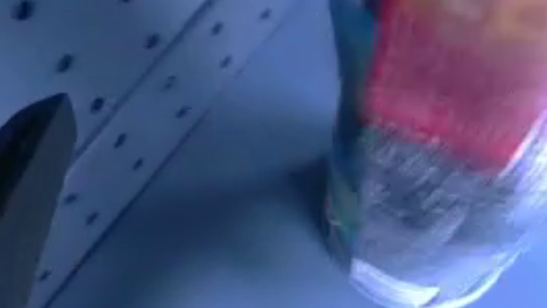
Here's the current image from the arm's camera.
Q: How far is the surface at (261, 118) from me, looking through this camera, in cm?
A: Roughly 25.8 cm from the viewpoint.
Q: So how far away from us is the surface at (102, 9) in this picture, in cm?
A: Roughly 18.1 cm.
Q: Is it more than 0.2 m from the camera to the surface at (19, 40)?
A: no
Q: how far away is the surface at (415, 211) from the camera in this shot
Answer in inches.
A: Around 5.2 in.
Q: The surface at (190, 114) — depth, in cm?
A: Looks like 25.1 cm.
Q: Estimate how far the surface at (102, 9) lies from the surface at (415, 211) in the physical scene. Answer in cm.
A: About 10.1 cm.
